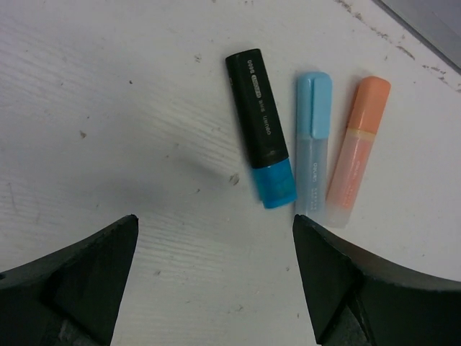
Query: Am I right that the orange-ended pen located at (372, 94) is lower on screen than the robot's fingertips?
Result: No
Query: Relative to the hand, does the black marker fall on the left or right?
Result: Right
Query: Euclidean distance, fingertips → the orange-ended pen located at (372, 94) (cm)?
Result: Approx. 14.6 centimetres
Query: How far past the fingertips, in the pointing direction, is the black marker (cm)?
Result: Approx. 6.7 centimetres
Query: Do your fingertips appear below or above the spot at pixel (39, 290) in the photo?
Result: Above
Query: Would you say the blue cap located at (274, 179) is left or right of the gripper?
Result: Right
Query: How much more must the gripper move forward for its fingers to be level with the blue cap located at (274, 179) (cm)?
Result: Approx. 4.2 centimetres
